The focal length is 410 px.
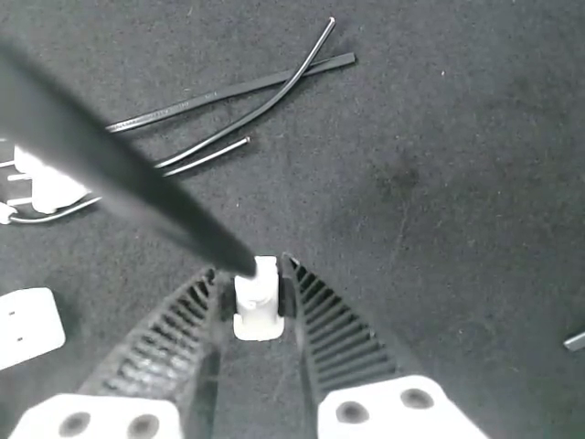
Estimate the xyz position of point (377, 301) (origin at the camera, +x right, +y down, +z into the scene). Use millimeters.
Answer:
(38, 37, 174)

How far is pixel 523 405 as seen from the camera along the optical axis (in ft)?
0.521

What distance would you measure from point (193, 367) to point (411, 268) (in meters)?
0.113

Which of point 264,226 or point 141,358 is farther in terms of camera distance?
point 264,226

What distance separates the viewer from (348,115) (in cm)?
18.8

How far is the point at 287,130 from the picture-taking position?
0.631ft

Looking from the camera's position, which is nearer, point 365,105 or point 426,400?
point 426,400

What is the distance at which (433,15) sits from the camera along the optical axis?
0.187 m

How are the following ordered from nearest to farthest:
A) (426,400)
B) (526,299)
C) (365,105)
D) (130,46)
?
(426,400) < (526,299) < (365,105) < (130,46)

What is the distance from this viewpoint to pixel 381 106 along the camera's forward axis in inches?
7.30

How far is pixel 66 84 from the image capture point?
0.718ft

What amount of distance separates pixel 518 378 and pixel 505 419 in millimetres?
16

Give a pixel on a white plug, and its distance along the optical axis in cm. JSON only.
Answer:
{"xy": [257, 303], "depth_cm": 11.8}

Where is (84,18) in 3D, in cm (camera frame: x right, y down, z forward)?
(-10.8, -10.4, 22.2)

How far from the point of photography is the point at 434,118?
0.180m

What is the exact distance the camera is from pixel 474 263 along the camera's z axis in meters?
0.169

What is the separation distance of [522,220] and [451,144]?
0.137 feet

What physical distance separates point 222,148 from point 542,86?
5.55 inches
